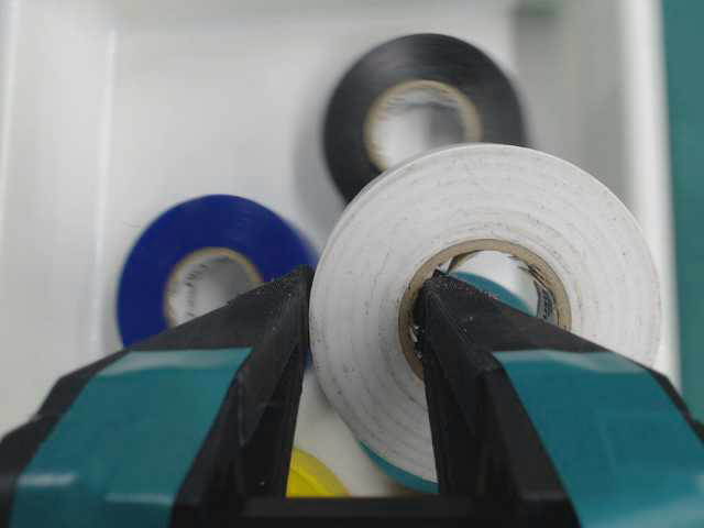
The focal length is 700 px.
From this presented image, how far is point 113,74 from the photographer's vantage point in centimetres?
27.7

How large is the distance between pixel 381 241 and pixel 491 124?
107 millimetres

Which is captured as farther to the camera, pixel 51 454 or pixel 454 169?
pixel 454 169

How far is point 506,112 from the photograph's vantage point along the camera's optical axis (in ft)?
0.762

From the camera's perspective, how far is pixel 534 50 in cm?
24.9

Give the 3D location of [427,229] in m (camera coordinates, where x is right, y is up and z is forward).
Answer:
(0.018, 0.006, 0.143)

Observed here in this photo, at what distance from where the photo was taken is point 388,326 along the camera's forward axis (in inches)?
5.79

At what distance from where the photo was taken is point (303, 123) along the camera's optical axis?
10.26 inches

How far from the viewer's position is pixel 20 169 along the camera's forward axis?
0.240 meters

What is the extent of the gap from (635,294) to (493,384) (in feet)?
0.257

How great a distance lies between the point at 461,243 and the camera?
144 millimetres

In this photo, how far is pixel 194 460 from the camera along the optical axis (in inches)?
2.71

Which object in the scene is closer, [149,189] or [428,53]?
[428,53]

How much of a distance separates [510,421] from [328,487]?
16.7cm

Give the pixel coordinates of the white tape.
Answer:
(484, 285)

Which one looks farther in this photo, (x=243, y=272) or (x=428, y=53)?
(x=243, y=272)

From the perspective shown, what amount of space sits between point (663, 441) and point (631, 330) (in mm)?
82

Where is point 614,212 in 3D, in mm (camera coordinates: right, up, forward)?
(56, 9, 143)
